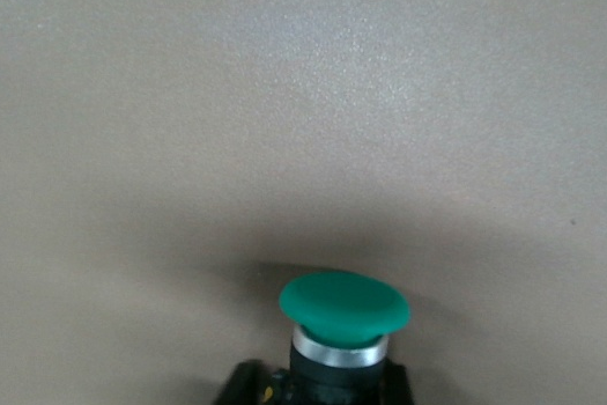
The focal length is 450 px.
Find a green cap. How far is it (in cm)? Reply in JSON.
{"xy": [346, 310], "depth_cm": 12.5}
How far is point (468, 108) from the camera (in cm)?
14.3
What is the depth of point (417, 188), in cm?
14.7
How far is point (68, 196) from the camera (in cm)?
15.2
